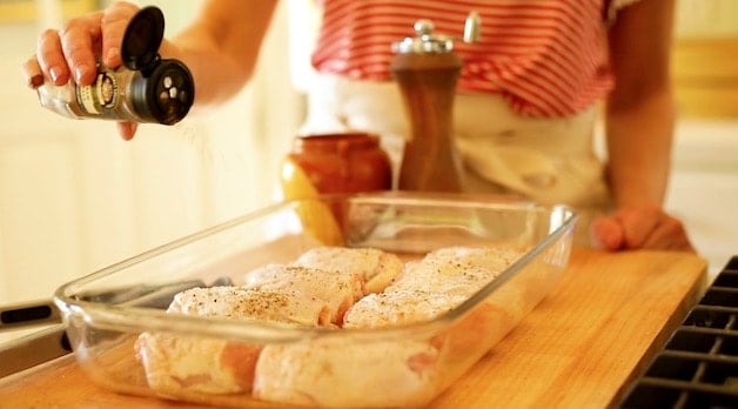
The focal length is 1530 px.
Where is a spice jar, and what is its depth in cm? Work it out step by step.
Location: (131, 81)
Endpoints: (49, 109), (181, 62)
Size in pixels = sqrt((181 - 49)**2 + (109 - 62)**2) = 140 px
True size ~ 10.1 cm
Depth = focal length * true size / size in pixels = 1530 * 10.1 / 140 = 110.4 cm
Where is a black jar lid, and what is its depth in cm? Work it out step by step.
Location: (143, 39)
Endpoints: (133, 69), (153, 6)
Size in pixels = sqrt((153 - 133)**2 + (69 - 6)**2) = 66 px
True size ~ 4.7 cm
Depth = focal length * true size / size in pixels = 1530 * 4.7 / 66 = 109.0 cm
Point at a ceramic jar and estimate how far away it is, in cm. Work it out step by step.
Location: (336, 165)
Endpoints: (282, 168), (389, 161)
Size in pixels = sqrt((389 - 282)**2 + (168 - 161)**2) = 107 px
True size ~ 9.9 cm
Depth = focal length * true size / size in pixels = 1530 * 9.9 / 107 = 141.6 cm
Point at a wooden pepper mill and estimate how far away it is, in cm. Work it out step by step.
Location: (430, 106)
Endpoints: (428, 190), (430, 21)
Size in pixels = sqrt((430 - 428)**2 + (190 - 21)**2) = 169 px
True size ~ 15.5 cm
Depth = focal length * true size / size in pixels = 1530 * 15.5 / 169 = 140.3 cm
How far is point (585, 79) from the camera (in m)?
1.623
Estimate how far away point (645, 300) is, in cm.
121.6
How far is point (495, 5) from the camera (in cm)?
155.5
